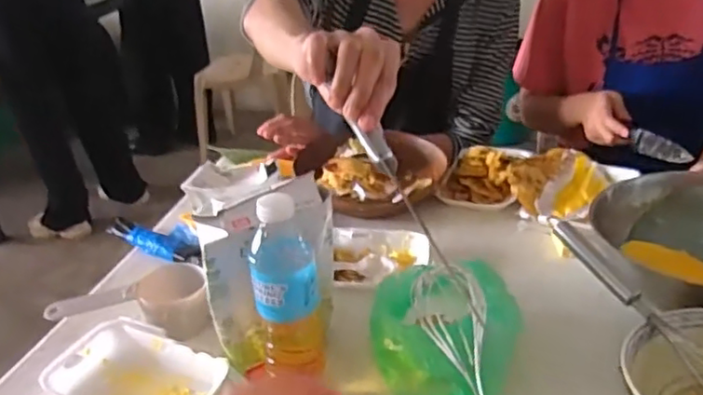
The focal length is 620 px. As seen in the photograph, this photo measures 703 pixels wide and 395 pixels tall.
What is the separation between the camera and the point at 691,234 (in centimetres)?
74.5

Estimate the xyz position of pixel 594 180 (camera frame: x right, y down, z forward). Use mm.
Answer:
(356, -25, 931)

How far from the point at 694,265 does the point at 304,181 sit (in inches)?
17.13

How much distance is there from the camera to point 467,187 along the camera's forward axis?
36.84 inches

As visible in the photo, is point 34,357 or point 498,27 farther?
point 498,27

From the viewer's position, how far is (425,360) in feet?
1.92

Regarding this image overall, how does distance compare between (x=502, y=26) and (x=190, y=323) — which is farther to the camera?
(x=502, y=26)

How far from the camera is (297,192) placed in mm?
569

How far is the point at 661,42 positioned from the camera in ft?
3.67

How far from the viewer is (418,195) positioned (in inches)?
34.97

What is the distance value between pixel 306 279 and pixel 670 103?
2.914ft

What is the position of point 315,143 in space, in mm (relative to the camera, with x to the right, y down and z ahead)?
(-60, -87, 1010)

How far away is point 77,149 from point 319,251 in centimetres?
198.9

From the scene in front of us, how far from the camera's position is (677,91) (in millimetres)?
1133

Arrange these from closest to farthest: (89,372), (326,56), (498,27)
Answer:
(326,56) < (89,372) < (498,27)

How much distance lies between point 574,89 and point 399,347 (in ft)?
2.58

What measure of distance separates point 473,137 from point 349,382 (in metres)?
0.66

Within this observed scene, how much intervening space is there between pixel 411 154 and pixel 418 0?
0.27m

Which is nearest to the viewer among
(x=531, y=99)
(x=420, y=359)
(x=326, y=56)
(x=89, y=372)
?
(x=326, y=56)

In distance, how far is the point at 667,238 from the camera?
753mm

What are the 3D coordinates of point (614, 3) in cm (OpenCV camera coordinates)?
(46.6, -34.5, 114.0)

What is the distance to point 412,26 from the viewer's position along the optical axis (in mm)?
1081

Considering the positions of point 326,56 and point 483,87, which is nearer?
point 326,56
